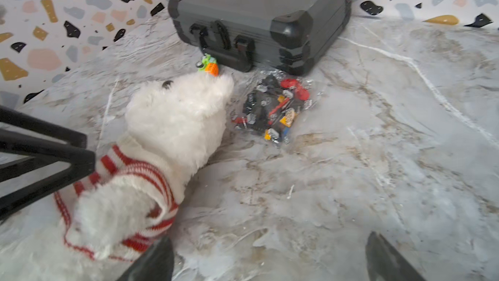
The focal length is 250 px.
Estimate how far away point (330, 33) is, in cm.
45.1
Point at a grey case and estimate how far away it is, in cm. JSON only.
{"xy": [254, 14], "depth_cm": 40.2}
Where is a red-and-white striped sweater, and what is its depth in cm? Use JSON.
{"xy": [114, 164], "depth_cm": 23.8}
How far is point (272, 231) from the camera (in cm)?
27.0
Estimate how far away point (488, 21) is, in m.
0.454
